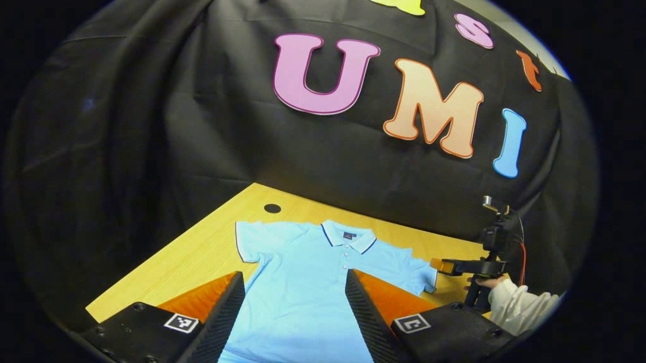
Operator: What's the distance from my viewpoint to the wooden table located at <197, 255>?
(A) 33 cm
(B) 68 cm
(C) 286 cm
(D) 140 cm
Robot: (A) 33 cm
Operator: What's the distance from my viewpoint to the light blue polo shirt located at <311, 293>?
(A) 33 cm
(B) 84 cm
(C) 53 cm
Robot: (A) 33 cm
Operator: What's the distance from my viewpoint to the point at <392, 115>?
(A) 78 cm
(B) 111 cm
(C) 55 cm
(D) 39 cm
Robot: (C) 55 cm
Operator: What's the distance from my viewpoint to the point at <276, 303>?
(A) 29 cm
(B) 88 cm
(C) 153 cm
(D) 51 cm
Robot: (A) 29 cm
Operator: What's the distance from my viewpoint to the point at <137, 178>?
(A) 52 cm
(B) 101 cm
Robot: (A) 52 cm
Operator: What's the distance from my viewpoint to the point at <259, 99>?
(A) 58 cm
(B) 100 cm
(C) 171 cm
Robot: (A) 58 cm
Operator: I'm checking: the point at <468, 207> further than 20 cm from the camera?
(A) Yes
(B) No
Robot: (A) Yes
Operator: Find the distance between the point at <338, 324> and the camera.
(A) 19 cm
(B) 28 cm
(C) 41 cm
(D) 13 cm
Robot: (B) 28 cm
